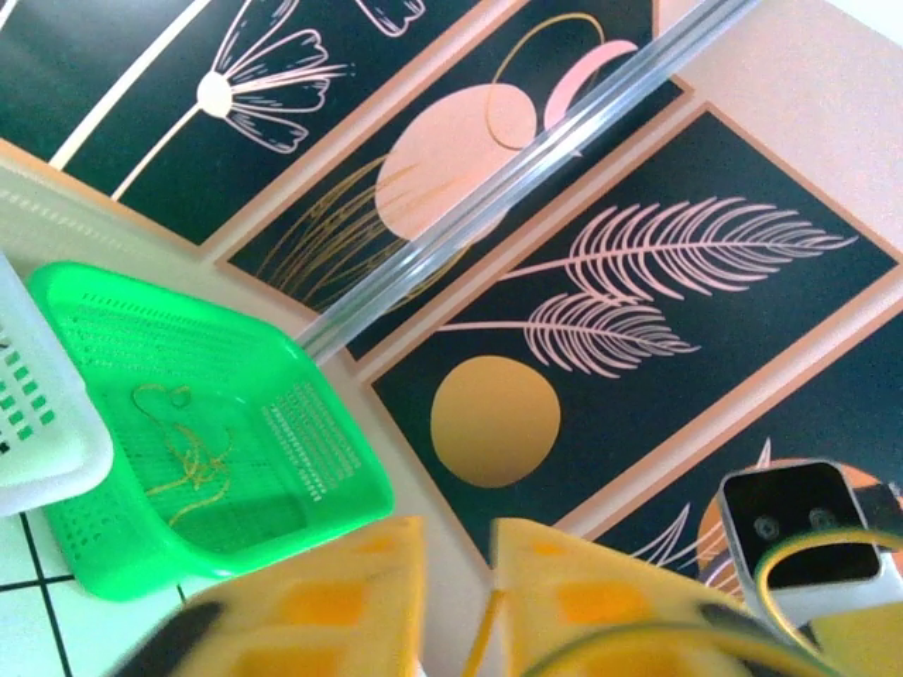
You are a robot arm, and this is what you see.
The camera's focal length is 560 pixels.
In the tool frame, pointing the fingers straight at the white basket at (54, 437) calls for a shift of 21.9 cm left and 11.0 cm down.
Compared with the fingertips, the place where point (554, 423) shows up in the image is higher.
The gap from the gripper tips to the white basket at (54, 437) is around 30.3 cm.
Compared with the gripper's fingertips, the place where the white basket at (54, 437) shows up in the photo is higher.
